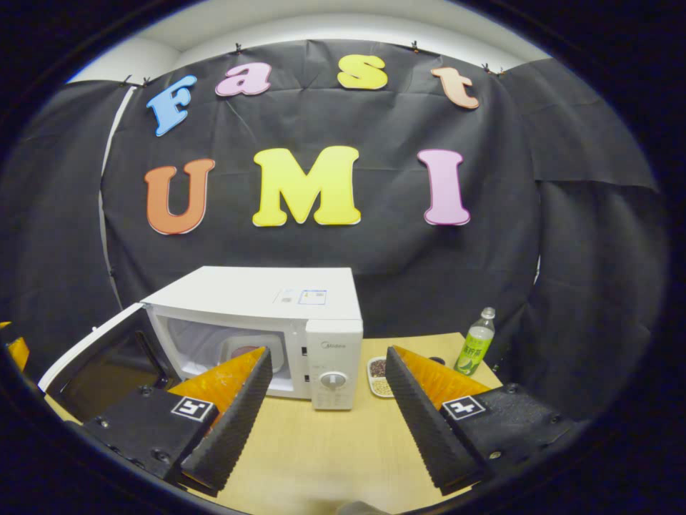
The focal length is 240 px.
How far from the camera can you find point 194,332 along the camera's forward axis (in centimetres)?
45.0

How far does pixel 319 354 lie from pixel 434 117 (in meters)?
0.88

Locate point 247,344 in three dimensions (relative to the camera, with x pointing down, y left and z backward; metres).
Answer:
(0.249, 0.237, -0.497)

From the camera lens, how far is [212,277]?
46.9 centimetres

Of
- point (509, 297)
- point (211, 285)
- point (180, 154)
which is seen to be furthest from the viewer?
point (509, 297)

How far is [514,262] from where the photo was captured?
69.7cm

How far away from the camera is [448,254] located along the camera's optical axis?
70.7 cm

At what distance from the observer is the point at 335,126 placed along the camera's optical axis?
2.097ft

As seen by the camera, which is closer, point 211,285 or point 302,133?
point 211,285

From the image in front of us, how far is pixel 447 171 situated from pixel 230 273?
750 millimetres

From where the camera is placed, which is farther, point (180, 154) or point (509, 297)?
point (509, 297)

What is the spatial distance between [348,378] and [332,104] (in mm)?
875

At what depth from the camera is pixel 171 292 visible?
36.6 cm

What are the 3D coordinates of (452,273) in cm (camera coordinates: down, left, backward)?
(6.0, -38.1, -72.0)

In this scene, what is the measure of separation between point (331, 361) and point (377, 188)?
1.898 ft

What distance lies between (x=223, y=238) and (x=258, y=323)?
0.47 m

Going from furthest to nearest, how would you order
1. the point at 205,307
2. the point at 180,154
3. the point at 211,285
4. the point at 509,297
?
the point at 509,297
the point at 180,154
the point at 211,285
the point at 205,307

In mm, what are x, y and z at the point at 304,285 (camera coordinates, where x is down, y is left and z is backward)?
(63, 78, -451)

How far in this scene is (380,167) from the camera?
2.202ft

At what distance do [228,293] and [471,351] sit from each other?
1.760 ft

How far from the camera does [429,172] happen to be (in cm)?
66.1

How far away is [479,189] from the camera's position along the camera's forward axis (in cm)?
66.0

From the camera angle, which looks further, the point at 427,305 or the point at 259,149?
the point at 427,305
